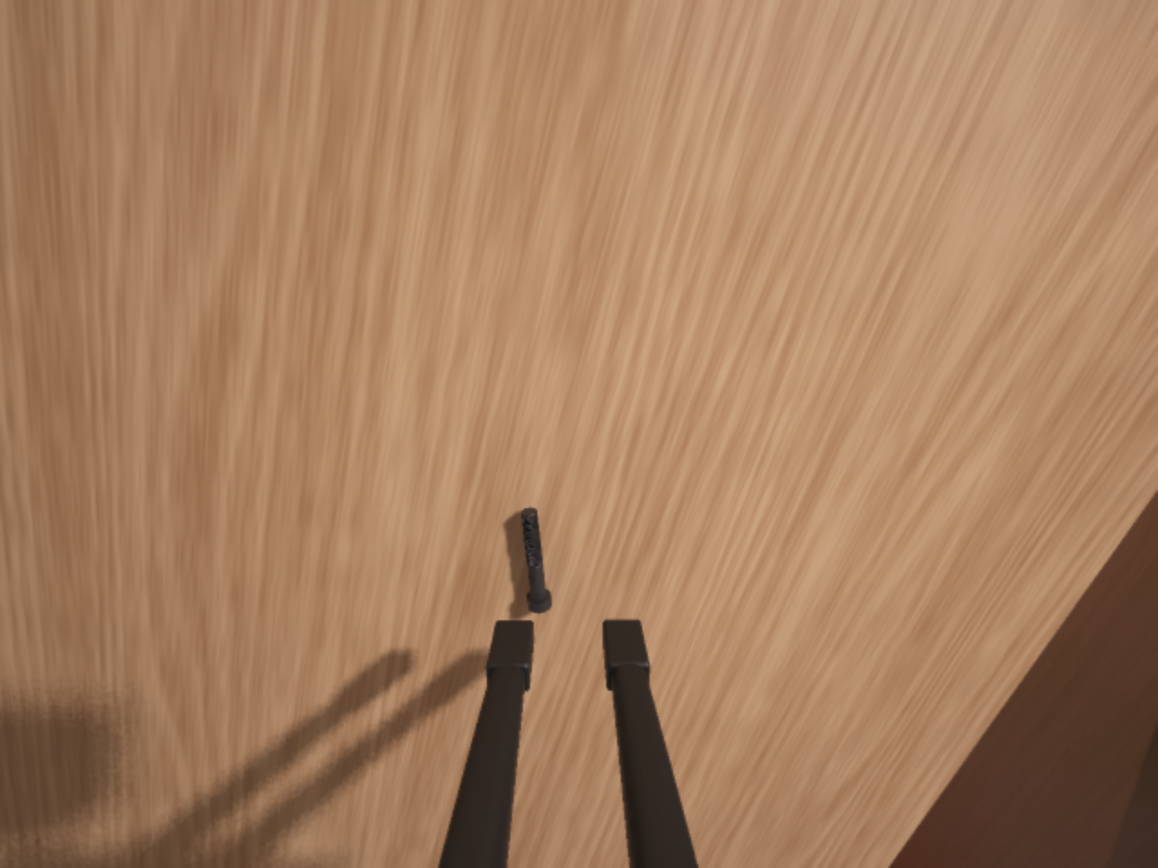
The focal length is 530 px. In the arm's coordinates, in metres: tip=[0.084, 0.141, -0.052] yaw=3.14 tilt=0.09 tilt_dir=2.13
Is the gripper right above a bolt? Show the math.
Bolt: pixel (534, 563)
Going straight down, the gripper lands at: (562, 548)
Error right in the image ≈ -0.009 m
Error up in the image ≈ -0.001 m
Image right, in the arm's axes = (cos(yaw), sin(yaw)) = (cos(3.14), sin(3.14)) = (-1.000, 0.002)
Image up, in the arm's axes = (-sin(yaw), cos(yaw)) = (-0.002, -1.000)
Move = error right × image right + error up × image up = -0.009 × (-1.000, 0.002) + (-0.001) × (-0.002, -1.000) = (0.009, 0.001) m
Goal = tip + move = (0.084, 0.141) + (0.009, 0.001) = (0.093, 0.142) m
Distance to move = √(0.009² + 0.001²) = 0.009 m
Lined up (within 0.02 m)? 0.009 < 0.02, so yes
